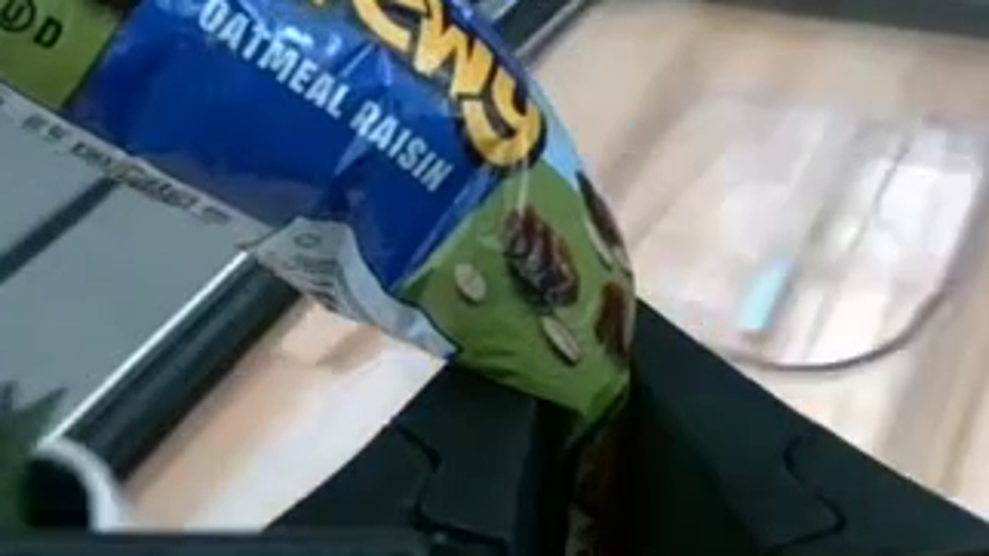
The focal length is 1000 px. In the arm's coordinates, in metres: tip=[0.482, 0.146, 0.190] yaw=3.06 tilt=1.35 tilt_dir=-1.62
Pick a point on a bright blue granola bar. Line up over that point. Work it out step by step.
Bright blue granola bar: at (265, 13)
Spot straight below the gripper: (579, 350)
Gap right in the image ≈ -0.019 m
Gap up in the image ≈ -0.017 m, ignoring height (the point only appears above the landing spot because of the viewpoint)
Image right, in the arm's axes = (cos(yaw), sin(yaw)) = (cos(3.06), sin(3.06)) = (-0.997, 0.082)
Image up, in the arm's axes = (-sin(yaw), cos(yaw)) = (-0.082, -0.997)
Move = gap right × image right + gap up × image up = -0.019 × (-0.997, 0.082) + (-0.017) × (-0.082, -0.997) = (0.020, 0.015) m
Target = tip + move = (0.482, 0.146) + (0.020, 0.015) = (0.502, 0.161) m
Length of the move = √(0.020² + 0.015²) = 0.025 m
Already lined up (within 0.02 m)? 0.025 ≥ 0.02, so no
